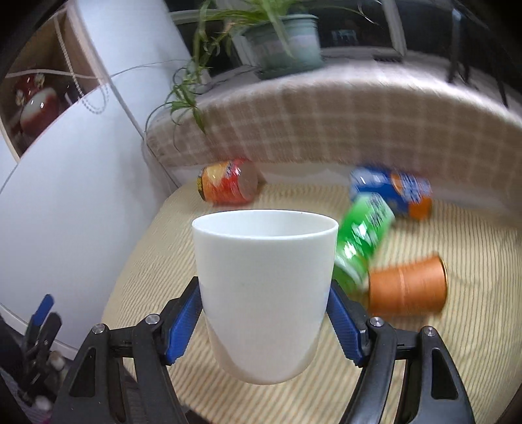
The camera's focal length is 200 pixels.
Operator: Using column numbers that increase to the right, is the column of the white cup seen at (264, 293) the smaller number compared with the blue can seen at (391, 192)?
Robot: yes
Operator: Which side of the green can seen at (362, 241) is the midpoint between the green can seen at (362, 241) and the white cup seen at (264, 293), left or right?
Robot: left
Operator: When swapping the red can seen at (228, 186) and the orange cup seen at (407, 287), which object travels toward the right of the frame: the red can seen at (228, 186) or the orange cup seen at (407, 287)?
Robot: the red can
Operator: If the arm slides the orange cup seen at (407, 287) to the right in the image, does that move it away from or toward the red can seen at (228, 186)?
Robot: away from
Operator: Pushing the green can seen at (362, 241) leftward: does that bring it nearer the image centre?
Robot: yes
